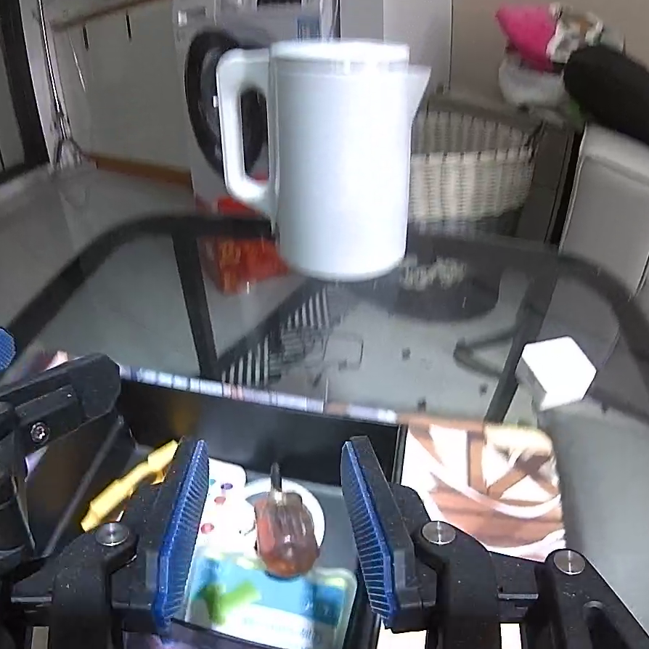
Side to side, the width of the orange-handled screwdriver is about 2.5cm.
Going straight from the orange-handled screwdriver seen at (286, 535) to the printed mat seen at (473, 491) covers 13.9cm.
